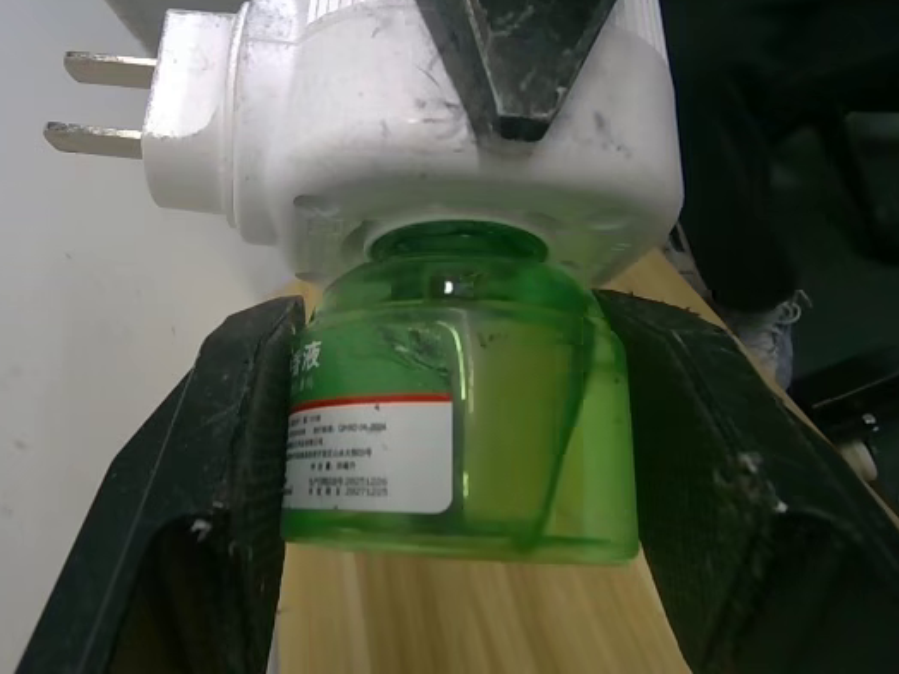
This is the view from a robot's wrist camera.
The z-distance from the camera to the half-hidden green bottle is 2.7 inches.
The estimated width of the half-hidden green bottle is 1.5 inches.
